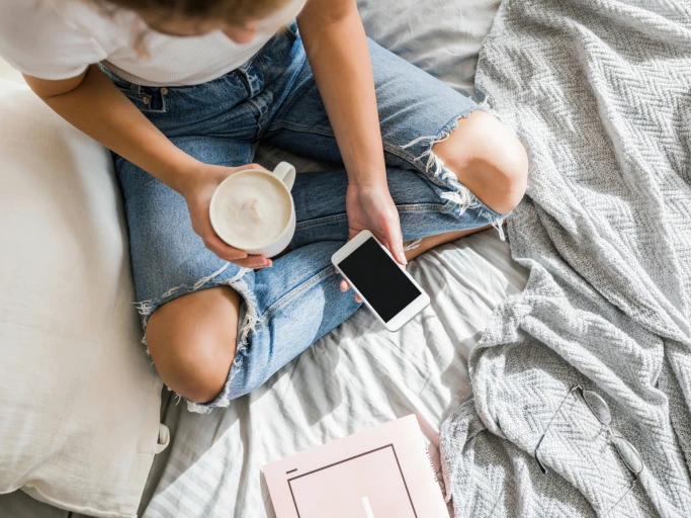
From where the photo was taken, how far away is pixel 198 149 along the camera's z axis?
81 centimetres

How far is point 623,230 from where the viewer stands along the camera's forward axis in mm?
899

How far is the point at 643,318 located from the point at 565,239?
18 cm

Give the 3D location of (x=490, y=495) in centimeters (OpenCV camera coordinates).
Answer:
(22, 36, 79)

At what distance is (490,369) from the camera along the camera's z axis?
826 mm

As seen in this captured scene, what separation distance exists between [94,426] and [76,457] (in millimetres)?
49

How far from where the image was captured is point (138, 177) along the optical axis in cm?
79

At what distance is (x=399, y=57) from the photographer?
94cm

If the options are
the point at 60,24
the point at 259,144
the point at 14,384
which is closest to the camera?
the point at 60,24

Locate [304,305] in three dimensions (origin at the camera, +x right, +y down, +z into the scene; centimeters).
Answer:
(-6, 7, 80)

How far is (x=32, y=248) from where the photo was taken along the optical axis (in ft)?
2.25

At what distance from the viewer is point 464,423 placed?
2.64ft

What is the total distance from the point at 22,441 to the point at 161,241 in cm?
31

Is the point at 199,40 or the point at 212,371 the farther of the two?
the point at 212,371

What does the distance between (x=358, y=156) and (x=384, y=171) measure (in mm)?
51

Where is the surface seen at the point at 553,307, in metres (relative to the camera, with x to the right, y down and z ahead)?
(0.33, 0.08, 0.83)

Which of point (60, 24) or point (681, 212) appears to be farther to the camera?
point (681, 212)

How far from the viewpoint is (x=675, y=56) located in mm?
940

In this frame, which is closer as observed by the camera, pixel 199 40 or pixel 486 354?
pixel 199 40

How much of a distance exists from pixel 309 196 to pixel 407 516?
1.68 ft

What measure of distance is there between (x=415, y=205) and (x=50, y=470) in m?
0.63

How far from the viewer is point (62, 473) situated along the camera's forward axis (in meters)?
0.72

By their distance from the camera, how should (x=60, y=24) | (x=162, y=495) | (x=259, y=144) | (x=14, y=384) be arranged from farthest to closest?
(x=259, y=144)
(x=162, y=495)
(x=14, y=384)
(x=60, y=24)
